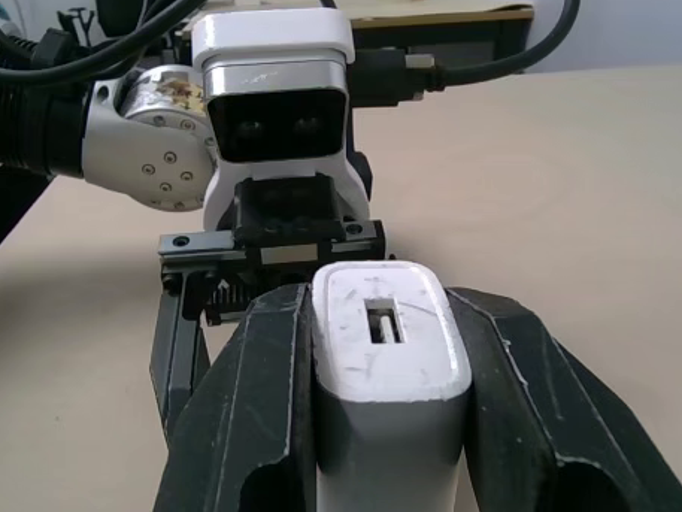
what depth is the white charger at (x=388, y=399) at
Looks like 7.5 centimeters.
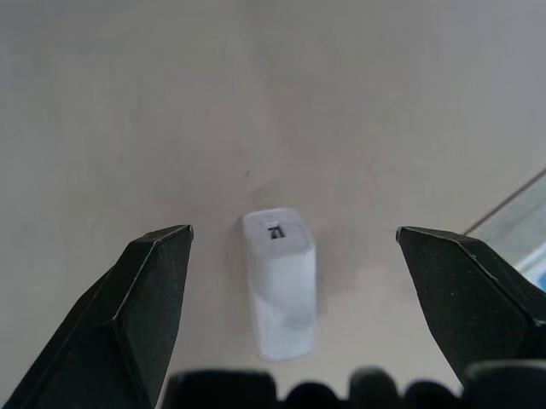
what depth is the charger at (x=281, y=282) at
Looks like 11.5 centimeters.
